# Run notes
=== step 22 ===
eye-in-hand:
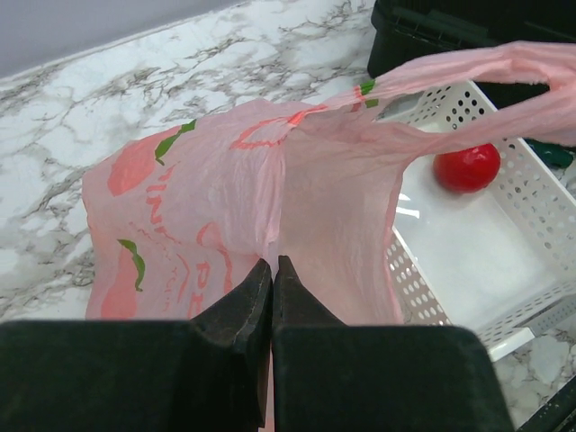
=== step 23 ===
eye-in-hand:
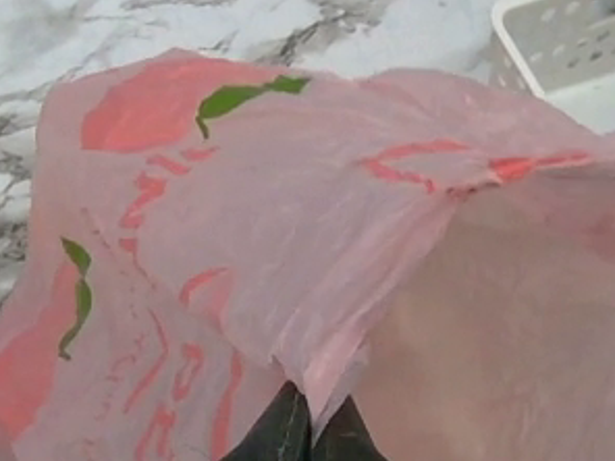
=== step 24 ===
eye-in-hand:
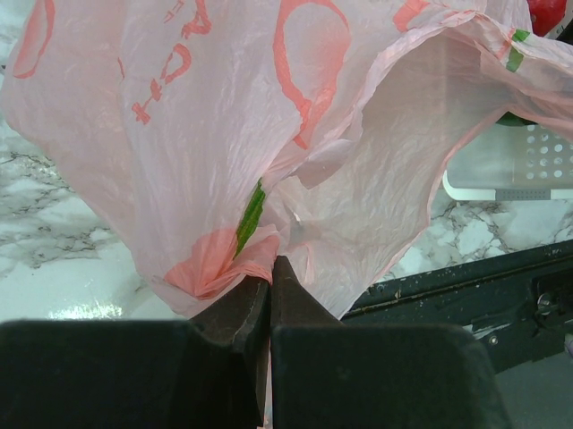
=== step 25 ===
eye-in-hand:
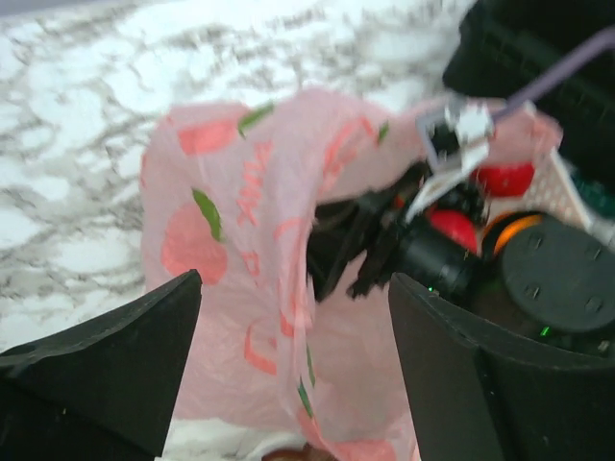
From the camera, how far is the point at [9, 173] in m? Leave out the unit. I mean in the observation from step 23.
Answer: 0.467
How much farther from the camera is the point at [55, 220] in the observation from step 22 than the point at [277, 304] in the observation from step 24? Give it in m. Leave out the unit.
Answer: 0.324
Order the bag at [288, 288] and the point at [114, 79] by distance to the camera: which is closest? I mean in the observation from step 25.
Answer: bag at [288, 288]
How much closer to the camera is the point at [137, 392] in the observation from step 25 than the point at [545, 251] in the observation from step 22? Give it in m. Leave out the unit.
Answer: 0.339
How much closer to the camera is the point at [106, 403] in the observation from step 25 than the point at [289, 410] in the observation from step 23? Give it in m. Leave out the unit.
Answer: 0.045
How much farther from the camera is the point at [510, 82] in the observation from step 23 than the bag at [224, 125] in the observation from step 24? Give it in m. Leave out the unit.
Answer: 0.291
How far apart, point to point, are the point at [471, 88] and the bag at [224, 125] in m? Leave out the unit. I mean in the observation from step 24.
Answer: 0.219
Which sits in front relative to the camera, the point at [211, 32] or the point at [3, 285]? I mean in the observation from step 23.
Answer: point at [3, 285]
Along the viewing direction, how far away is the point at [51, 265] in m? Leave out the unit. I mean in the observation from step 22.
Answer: 0.393
